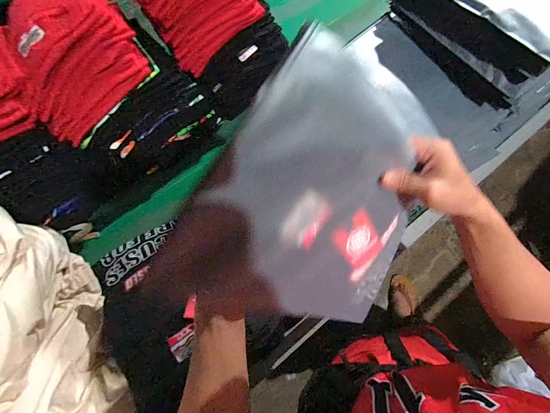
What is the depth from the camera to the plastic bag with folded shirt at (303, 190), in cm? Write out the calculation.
Opposite edges: (406, 87), (280, 311)
Physical span across the view ≈ 28.9 cm
Apparent span = √((406 − 280)² + (311 − 87)²) = 257 px
Focal length ≈ 280 px
Distance = focal length × physical span / apparent span = 280 × 28.9 / 257 = 31.5 cm
